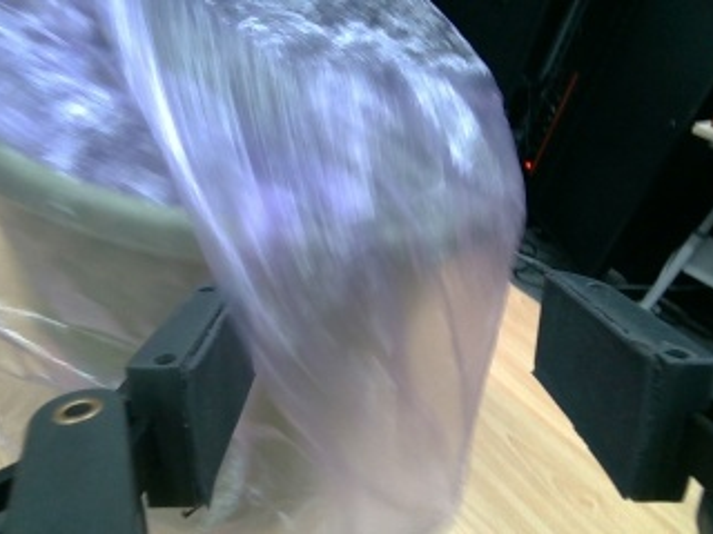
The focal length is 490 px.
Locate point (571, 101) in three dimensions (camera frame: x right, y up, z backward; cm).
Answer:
(83.4, 64.4, -187.5)

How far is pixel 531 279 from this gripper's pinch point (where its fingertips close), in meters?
1.881

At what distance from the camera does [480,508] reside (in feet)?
0.964

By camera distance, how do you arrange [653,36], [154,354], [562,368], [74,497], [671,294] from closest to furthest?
[74,497] → [154,354] → [562,368] → [653,36] → [671,294]

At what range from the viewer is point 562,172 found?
1907mm

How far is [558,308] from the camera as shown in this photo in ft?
0.315

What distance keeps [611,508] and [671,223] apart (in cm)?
168.0

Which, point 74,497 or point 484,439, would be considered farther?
point 484,439

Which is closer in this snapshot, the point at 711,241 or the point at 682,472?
the point at 682,472

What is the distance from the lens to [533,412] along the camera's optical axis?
0.372 meters

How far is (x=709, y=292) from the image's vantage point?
70.27 inches

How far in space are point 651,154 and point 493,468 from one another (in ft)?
4.825

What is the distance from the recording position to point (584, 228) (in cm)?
174.4

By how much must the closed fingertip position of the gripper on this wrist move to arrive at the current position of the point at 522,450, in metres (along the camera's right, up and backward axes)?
(0.108, -0.122, -0.226)

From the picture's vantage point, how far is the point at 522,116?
1.914 meters

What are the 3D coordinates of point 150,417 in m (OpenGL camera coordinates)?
(-0.029, -0.021, -0.067)

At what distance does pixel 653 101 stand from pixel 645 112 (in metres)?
0.039

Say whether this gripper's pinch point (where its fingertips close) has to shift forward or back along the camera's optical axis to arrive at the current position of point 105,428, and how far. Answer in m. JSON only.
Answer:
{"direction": "back", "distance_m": 0.054}

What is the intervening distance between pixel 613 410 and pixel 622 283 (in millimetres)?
2057

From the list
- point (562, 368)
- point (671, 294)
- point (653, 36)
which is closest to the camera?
point (562, 368)

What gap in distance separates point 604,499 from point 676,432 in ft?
1.011

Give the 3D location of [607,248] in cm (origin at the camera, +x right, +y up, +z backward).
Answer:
(84.3, 6.4, -162.8)

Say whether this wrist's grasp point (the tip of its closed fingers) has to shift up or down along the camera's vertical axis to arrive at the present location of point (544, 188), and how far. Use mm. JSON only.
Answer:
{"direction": "up", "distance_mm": 336}

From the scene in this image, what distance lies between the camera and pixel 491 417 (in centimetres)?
35.7

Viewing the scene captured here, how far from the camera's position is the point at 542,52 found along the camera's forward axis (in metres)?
1.843

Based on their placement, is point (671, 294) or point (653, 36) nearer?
point (653, 36)

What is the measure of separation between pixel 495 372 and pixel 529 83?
1746 mm
